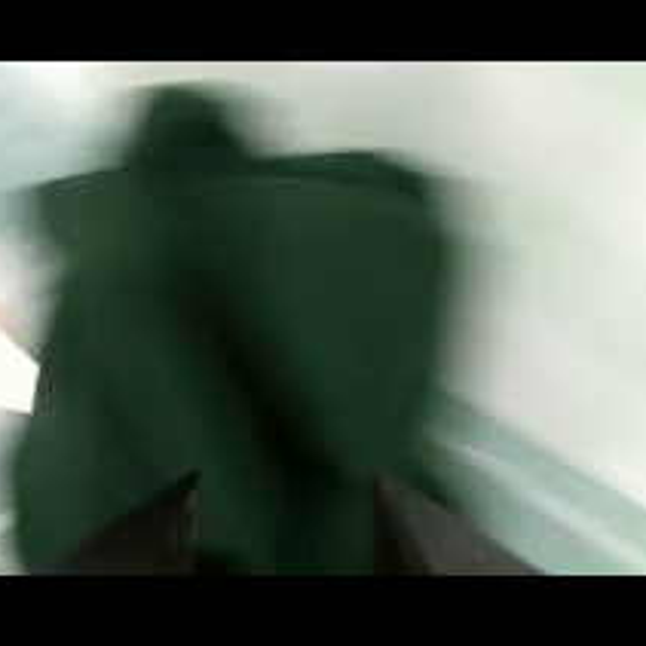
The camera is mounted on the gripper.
> distance from camera to the surface at <130, 552>?
[1] 19.5 centimeters
[2] 28.2 centimeters
[3] 13.5 centimeters
[3] 13.5 centimeters
> the camera and the surface at <476, 411> more than 20 centimeters apart?
[1] Yes
[2] No
[1] Yes
> Tell me whether the surface at <482, 84> is closer to the camera than the surface at <47, 120>.
[1] No
[2] Yes
[2] Yes
> how far between the surface at <130, 552> and the surface at <469, 485>
[1] 19.7 centimeters
[2] 34.3 centimeters
[3] 11.3 centimeters
[1] 19.7 centimeters
> depth from camera for the surface at <469, 485>
[1] 30.3 centimeters
[2] 14.6 centimeters
[1] 30.3 centimeters
> What depth would a depth sensor at the camera report for the surface at <574, 326>?
[1] 27.9 centimeters
[2] 51.3 centimeters
[1] 27.9 centimeters
